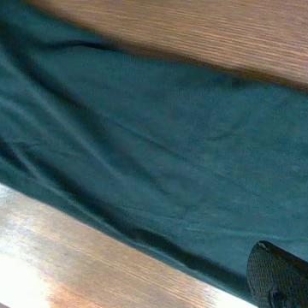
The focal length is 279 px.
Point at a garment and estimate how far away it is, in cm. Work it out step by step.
Location: (148, 128)
Edges: (98, 229), (150, 59)
Span in pixels = √((150 − 98)² + (229 − 59)²) = 178 px
Actual span ≈ 17.5 cm
Depth = focal length × actual span ÷ span in pixels = 279 × 17.5 ÷ 178 = 27.4 cm
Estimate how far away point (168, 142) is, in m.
0.250
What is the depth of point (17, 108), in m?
0.288
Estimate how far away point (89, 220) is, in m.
0.293
